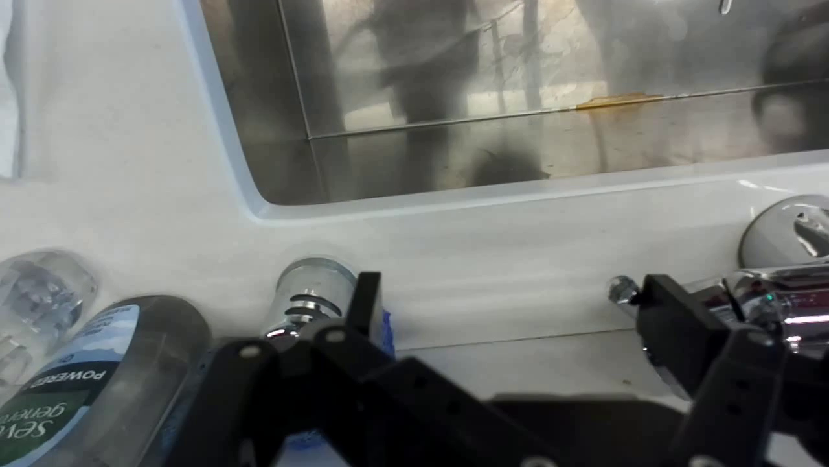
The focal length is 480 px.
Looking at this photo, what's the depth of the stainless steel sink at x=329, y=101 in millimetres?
around 387 mm
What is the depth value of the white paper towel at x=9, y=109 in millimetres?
around 209 mm
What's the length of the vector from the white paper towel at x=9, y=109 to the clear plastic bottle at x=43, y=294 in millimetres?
around 94 mm
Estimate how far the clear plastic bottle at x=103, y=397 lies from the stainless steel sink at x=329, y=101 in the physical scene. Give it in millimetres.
around 267 mm
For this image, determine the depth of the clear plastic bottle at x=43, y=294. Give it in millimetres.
around 245 mm
